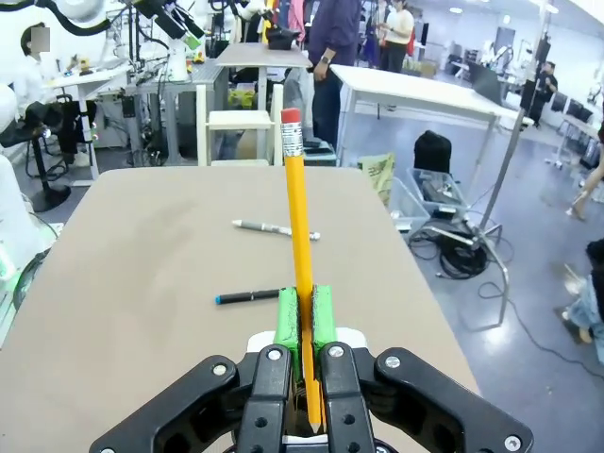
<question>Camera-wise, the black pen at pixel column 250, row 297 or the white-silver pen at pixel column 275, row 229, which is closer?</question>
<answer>the black pen</answer>
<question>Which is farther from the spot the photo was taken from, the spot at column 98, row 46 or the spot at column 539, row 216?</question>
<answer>the spot at column 539, row 216</answer>
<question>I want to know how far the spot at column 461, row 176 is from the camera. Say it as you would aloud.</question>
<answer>two hundred ninety-nine centimetres</answer>
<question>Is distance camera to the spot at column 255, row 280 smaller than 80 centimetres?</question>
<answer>yes</answer>
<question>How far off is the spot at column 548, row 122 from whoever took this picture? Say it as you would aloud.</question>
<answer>four hundred eighty-three centimetres</answer>
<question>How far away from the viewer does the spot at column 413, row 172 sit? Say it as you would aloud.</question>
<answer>two hundred fifty-six centimetres</answer>
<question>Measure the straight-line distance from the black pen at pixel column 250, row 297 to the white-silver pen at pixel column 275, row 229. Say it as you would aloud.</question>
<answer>fifteen centimetres</answer>
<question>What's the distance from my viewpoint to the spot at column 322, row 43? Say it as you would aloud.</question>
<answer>one hundred ninety-seven centimetres</answer>
